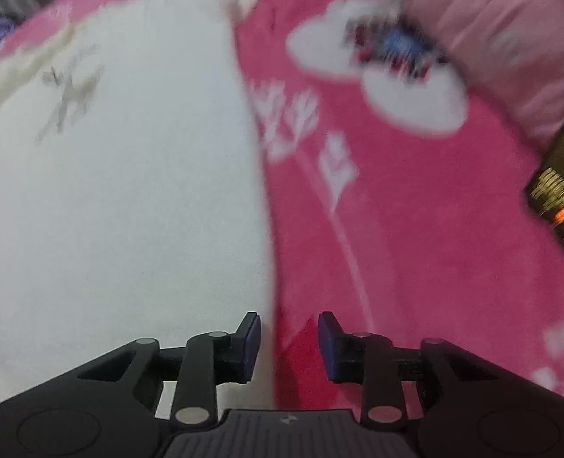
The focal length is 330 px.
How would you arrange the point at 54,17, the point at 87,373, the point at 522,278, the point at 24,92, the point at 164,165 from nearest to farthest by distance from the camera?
the point at 87,373 → the point at 522,278 → the point at 164,165 → the point at 24,92 → the point at 54,17

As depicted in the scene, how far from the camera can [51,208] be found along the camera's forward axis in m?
0.241

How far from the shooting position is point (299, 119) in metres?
0.239

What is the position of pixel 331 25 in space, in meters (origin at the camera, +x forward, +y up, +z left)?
(0.295, 0.212, -0.050)

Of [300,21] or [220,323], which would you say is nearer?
[220,323]

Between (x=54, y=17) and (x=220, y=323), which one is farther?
(x=54, y=17)

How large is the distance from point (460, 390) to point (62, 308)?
0.251 m

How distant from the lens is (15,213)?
253mm

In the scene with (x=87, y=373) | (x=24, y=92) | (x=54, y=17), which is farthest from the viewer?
(x=54, y=17)

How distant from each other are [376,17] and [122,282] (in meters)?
0.351

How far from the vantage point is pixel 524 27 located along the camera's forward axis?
148 millimetres

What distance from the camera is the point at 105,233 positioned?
0.218 metres

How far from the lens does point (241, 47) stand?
29.2 cm

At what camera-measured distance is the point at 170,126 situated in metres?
0.241

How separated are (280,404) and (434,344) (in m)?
0.111

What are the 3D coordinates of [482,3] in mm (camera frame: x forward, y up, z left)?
(167, 168, -145)

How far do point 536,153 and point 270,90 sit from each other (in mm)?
223

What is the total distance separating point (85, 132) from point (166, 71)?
0.314 ft

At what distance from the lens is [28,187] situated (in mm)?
260

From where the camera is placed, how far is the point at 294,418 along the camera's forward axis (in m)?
0.059

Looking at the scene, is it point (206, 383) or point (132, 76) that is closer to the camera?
point (206, 383)

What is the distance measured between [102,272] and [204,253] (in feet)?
0.263

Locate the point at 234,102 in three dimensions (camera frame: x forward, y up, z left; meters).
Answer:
(0.236, 0.096, 0.036)
